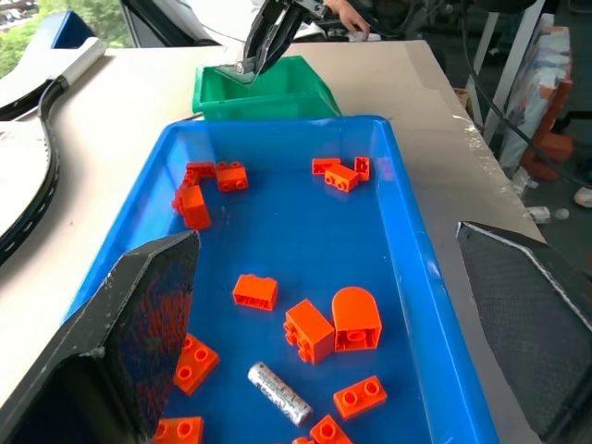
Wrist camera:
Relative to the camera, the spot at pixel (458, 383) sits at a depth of 17.7 centimeters.
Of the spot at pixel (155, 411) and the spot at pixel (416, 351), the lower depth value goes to the spot at pixel (155, 411).
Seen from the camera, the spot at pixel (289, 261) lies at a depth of 30.4 centimeters.
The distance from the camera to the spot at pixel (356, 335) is 23.9 centimeters.
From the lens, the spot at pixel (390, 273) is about 28.7 centimeters away.
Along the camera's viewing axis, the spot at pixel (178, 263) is 8.4 centimeters out.
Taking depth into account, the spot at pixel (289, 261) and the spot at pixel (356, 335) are 8.9 centimeters apart.
